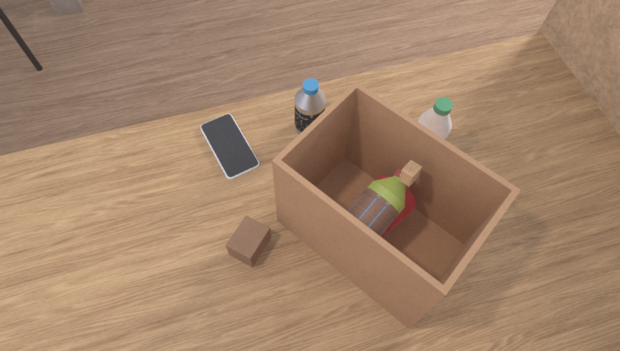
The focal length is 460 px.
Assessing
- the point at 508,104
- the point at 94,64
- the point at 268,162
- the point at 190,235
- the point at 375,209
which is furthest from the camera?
the point at 94,64

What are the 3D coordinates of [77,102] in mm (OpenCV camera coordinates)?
(-1084, -339, 2157)

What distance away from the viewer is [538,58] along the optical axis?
1086mm

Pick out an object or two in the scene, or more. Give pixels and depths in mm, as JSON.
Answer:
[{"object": "bottle", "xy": [380, 203], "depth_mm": 725}, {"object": "block", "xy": [409, 172], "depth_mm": 714}, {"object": "box", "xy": [248, 241], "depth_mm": 795}, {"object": "phone", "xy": [229, 146], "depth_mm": 936}]

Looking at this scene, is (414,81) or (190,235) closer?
(190,235)

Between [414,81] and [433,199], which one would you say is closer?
[433,199]

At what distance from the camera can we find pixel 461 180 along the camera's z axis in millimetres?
727

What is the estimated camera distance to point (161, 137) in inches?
37.49

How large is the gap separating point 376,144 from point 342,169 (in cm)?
12.3

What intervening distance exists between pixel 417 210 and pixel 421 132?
0.716 ft

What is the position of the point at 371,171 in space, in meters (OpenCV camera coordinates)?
(0.120, -0.008, 0.900)

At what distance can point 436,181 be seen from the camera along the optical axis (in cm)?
77.4

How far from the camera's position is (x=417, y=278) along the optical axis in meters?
0.61

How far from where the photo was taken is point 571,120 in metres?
1.00

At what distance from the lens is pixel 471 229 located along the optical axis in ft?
2.63

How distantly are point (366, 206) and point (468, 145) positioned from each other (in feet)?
1.16

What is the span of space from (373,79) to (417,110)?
0.12 m

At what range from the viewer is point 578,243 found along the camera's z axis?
86.2 centimetres
